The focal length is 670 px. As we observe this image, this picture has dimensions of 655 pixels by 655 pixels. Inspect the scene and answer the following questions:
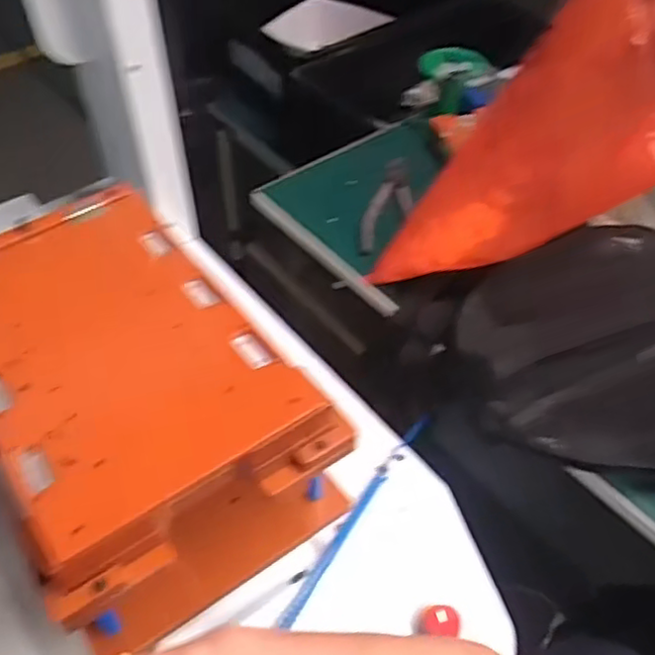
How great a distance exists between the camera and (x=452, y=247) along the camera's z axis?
611 millimetres

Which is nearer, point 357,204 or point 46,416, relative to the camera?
point 46,416

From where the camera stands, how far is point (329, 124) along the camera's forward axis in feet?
4.046

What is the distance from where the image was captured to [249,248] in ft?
5.111

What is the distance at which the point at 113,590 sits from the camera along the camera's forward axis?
32.5 cm

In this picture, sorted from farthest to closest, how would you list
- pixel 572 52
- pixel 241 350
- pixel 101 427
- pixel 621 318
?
pixel 621 318, pixel 572 52, pixel 241 350, pixel 101 427

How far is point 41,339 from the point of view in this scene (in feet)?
1.278

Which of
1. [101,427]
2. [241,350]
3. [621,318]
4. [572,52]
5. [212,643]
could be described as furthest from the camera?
[621,318]

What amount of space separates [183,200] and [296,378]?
35.5 cm

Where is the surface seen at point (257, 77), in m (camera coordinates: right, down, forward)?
(-0.132, -0.458, 1.267)

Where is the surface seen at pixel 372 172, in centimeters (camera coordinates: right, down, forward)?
(4.7, -16.6, 74.2)

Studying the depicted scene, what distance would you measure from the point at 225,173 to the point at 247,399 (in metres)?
1.201

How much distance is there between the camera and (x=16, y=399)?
361 millimetres

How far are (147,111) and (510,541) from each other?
542mm

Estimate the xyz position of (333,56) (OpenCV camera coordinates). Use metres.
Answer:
(0.008, -0.460, 1.184)

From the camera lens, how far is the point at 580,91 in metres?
0.512

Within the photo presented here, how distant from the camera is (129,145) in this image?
2.061 feet

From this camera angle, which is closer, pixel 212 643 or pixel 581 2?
pixel 212 643

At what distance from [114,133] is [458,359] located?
1.283 feet

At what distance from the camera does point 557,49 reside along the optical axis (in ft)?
1.761

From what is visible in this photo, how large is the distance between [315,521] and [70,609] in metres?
0.178

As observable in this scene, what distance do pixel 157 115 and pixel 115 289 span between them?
0.796ft

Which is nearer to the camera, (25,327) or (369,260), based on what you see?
(25,327)
